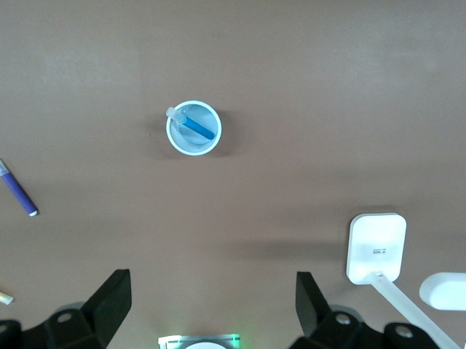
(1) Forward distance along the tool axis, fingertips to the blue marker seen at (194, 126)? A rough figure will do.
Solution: Something like 35 centimetres.
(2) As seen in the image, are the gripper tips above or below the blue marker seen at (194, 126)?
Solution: In the image, the gripper tips are below the blue marker seen at (194, 126).
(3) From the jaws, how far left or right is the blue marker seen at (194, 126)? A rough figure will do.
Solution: About 6 centimetres left.
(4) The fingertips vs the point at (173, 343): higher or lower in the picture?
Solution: In the picture, the fingertips appear higher than the point at (173, 343).
